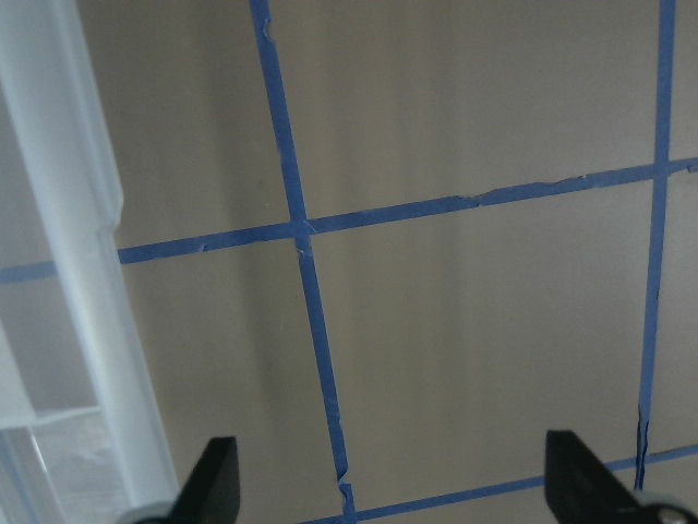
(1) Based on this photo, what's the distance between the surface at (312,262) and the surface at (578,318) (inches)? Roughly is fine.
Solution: 8 in
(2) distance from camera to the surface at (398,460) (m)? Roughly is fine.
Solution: 0.39 m
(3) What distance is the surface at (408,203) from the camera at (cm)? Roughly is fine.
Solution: 32 cm
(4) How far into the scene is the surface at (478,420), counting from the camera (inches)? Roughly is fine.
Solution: 15 in
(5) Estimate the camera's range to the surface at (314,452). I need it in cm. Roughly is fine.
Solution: 38 cm
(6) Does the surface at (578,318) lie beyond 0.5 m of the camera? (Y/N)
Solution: N
